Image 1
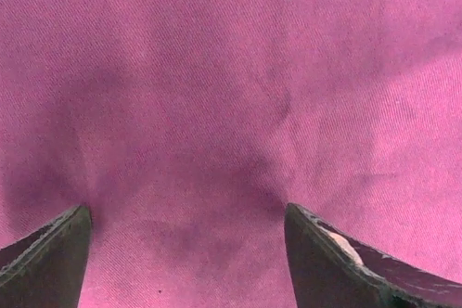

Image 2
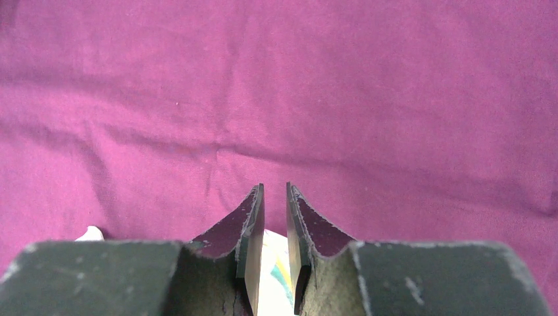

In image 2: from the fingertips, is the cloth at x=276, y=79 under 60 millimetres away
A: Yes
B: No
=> B
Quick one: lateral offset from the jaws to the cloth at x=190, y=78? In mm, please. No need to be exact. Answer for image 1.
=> right: 2 millimetres
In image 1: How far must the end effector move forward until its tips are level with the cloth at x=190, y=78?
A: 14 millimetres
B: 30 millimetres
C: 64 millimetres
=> B
